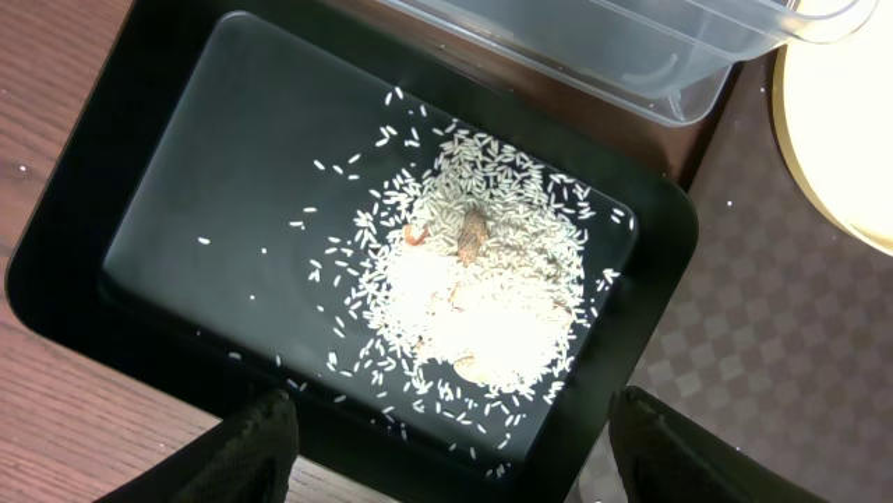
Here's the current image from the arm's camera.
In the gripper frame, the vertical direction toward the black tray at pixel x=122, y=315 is down.
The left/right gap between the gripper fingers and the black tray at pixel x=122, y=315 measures 17.1cm to the left.
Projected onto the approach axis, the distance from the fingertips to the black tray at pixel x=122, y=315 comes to 12.5cm.
